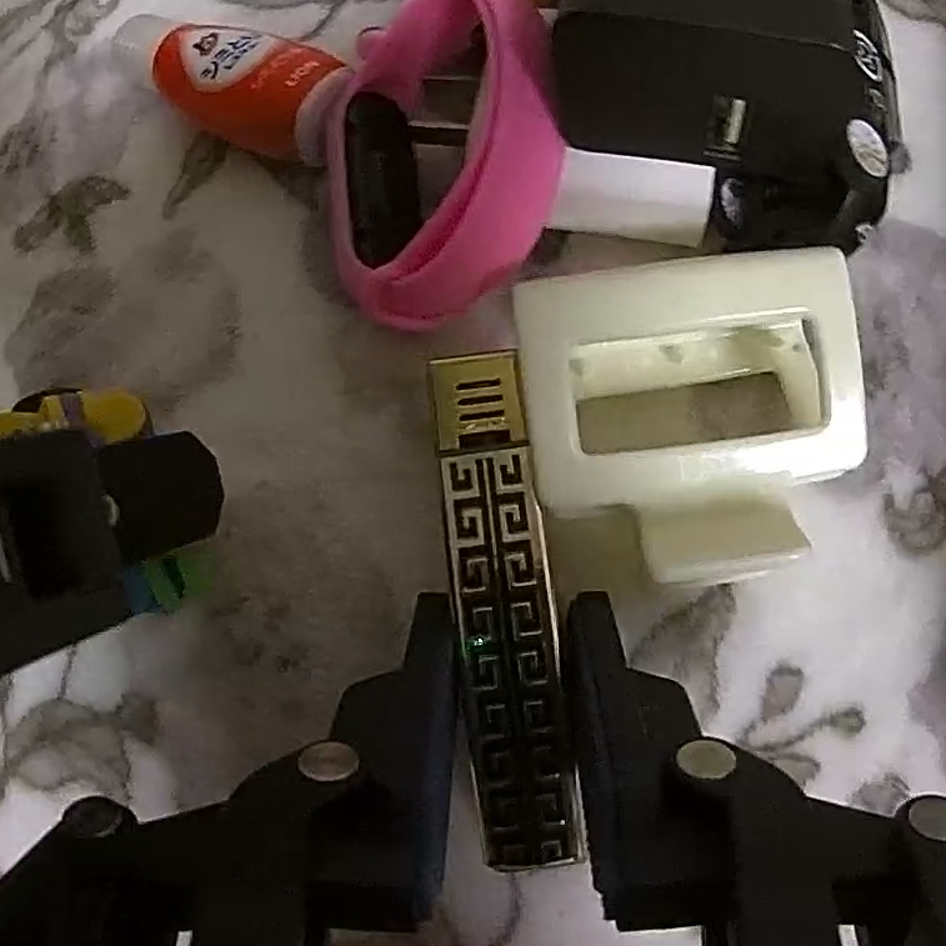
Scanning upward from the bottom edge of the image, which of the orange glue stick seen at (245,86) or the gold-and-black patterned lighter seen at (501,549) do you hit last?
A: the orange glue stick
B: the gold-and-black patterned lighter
A

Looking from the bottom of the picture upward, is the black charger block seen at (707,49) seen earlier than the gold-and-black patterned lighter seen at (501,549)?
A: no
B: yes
A

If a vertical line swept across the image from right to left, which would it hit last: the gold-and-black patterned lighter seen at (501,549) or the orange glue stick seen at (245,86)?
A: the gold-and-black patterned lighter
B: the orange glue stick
B

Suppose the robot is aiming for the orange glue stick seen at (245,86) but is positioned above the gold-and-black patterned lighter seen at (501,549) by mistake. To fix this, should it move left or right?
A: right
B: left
B

